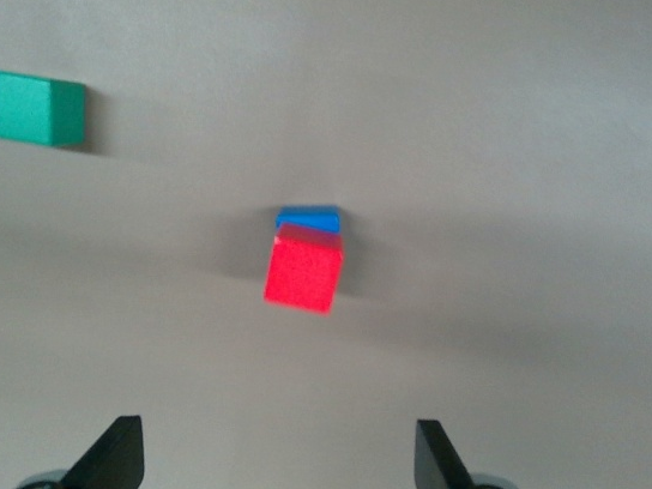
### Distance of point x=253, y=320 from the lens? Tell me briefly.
Close to 438 mm.

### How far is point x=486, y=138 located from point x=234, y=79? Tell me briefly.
My estimate is 213 mm.

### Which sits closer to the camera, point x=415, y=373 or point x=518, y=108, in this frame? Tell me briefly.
Should be point x=518, y=108.

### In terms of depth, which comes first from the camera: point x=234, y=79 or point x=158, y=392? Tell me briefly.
Point x=234, y=79 is in front.

